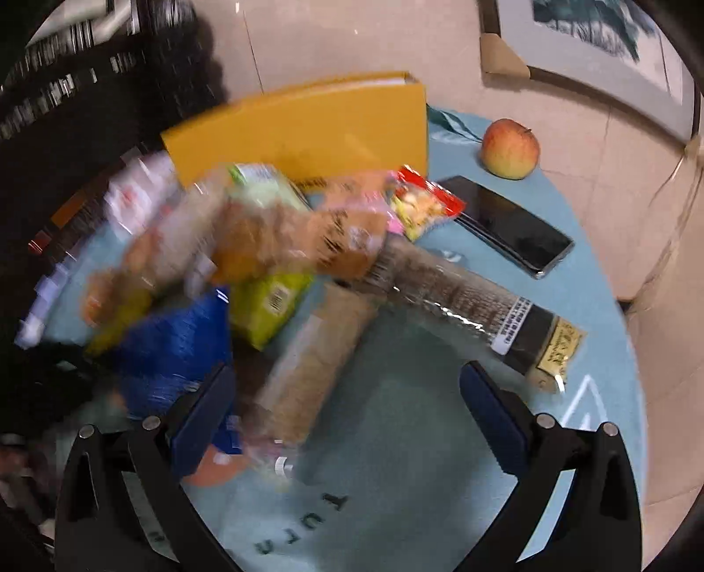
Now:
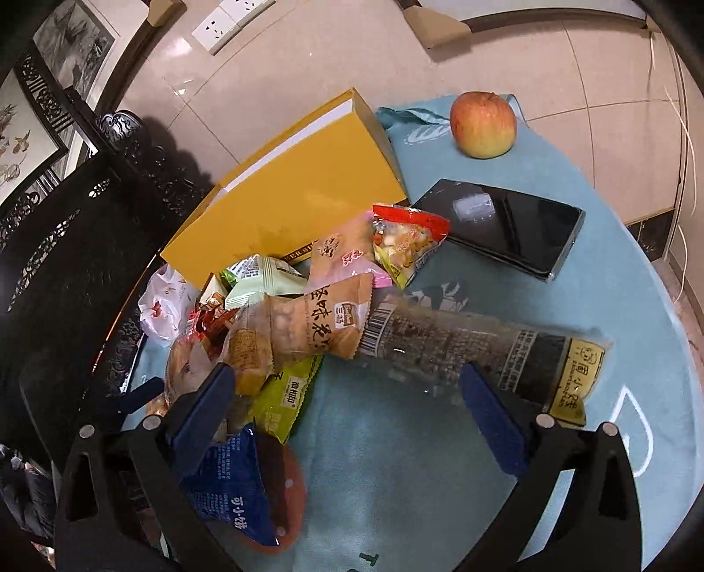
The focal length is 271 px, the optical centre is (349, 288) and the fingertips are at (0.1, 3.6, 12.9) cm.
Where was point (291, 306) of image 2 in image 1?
[303, 217]
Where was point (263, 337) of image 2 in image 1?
[269, 233]
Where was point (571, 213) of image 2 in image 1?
[563, 239]
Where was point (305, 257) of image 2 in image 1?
[314, 188]
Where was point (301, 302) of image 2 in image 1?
[317, 215]
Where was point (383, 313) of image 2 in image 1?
[396, 249]
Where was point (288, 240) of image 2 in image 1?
[306, 167]
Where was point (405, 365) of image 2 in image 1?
[410, 297]
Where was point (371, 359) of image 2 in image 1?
[372, 288]
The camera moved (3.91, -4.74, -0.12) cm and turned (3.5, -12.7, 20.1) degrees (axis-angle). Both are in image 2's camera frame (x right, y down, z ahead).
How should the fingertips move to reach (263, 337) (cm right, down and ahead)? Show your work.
Same point in image 1: (269, 233)
Lens distortion: small
Without the rotation = (269, 233) rotated by (-3.5, 12.7, -20.1) degrees = (320, 271)
Parallax in y = 271 - 337 = -66 px
Pixels from centre = 271 - 288 = -17 px
Depth = (focal length * move down - pixels from centre * move ahead) / parallax = (271 * (-4.74) - (-17) * (-0.12)) / (-66) = (-1284.54 - 2.04) / (-66) = -1286.58 / (-66) = 19.5 cm
Right of the camera: about -6.4 cm
Down from the camera: about 3.7 cm
From the fingertips = (right, down, depth) - fingertips = (-6.4, 3.7, 19.5) - (0.1, 3.6, 12.9) = (-6.5, 0.1, 6.6) cm
If I closed now, would that point be between the fingertips? no
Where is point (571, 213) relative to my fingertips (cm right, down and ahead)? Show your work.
Same point in image 1: (563, 239)
Lens distortion: too large to triangulate
Depth by eye: about 14.2 cm
Right of the camera: about 16.2 cm
Down from the camera: about -5.4 cm
From the fingertips = (right, down, depth) - fingertips = (16.2, -5.4, 14.2) - (0.1, 3.6, 12.9) = (16.1, -9.0, 1.3) cm
If I closed now, would that point be between the fingertips? no
